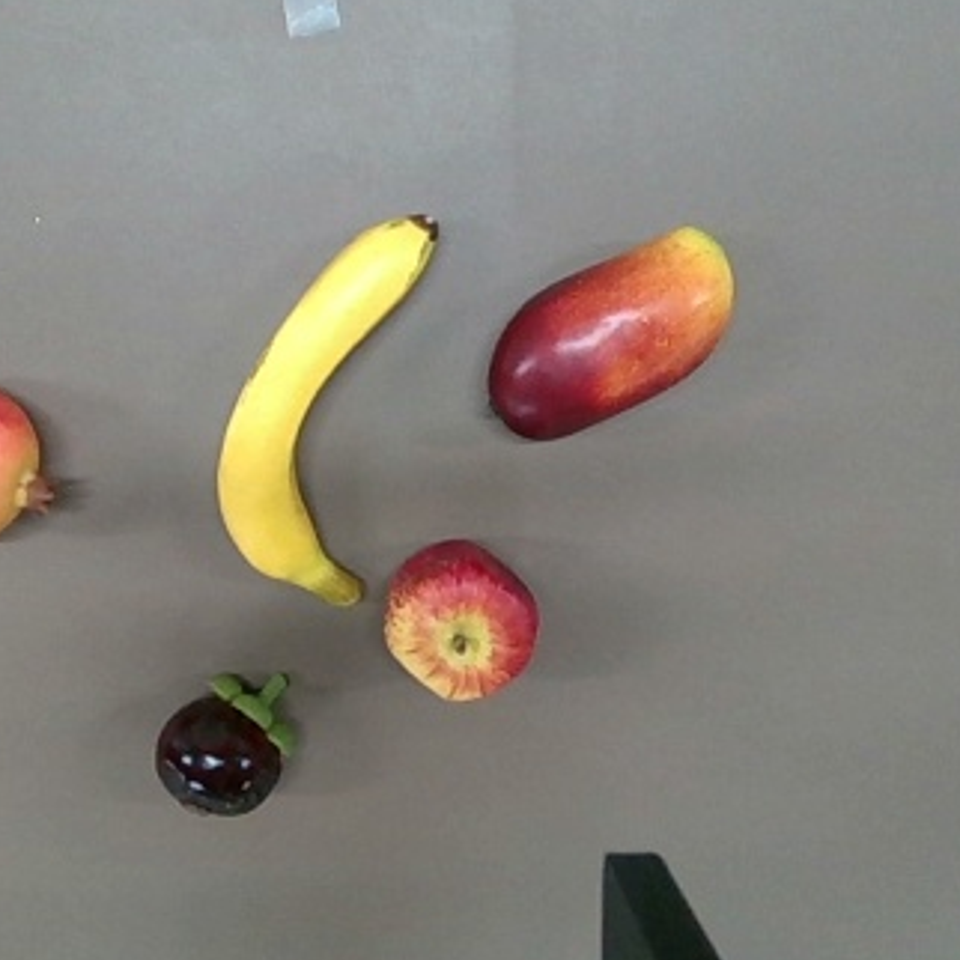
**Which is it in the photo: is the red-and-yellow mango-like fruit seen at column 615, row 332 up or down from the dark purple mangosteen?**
up

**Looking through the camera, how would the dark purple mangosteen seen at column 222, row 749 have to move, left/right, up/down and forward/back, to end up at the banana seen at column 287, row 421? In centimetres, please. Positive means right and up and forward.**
3.2, 15.5, -2.0

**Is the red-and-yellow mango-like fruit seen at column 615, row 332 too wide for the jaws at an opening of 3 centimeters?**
yes

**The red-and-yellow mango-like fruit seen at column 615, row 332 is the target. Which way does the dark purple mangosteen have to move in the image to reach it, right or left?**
right

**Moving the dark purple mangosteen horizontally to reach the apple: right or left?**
right

